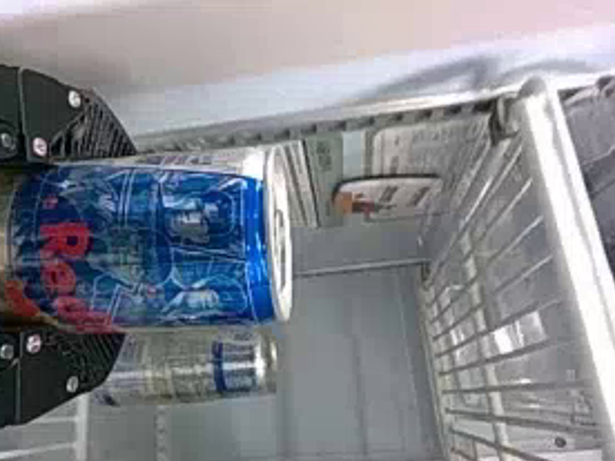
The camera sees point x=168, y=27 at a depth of 0.18 metres.
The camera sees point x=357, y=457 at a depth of 0.47 metres.
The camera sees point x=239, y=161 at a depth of 0.14 metres.
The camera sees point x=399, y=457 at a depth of 0.47 metres.
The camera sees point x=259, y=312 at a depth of 0.13 metres.
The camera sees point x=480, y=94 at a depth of 0.23 metres.
